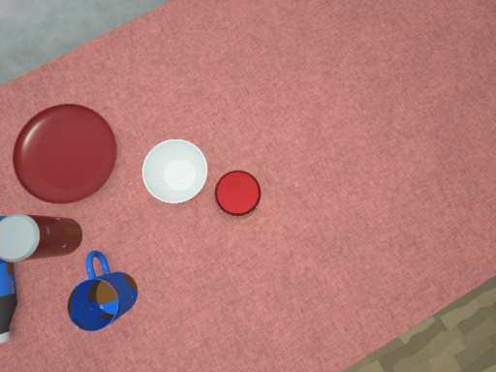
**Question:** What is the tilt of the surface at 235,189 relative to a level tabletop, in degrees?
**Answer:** 0°

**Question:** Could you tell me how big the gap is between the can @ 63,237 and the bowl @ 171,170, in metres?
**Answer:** 0.140 m

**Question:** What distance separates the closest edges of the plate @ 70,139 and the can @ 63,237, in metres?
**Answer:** 0.022 m

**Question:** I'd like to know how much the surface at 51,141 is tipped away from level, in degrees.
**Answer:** 0°

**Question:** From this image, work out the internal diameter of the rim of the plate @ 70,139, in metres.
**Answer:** 0.178 m

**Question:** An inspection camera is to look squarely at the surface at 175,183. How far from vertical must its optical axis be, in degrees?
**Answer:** 1°

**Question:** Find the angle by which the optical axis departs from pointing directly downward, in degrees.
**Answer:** 8°

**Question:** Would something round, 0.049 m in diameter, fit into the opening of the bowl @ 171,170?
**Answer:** yes

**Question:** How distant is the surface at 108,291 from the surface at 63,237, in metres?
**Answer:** 0.120 m

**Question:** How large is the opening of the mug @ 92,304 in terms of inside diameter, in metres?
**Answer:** 0.072 m

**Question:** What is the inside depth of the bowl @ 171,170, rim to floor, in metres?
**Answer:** 0.037 m

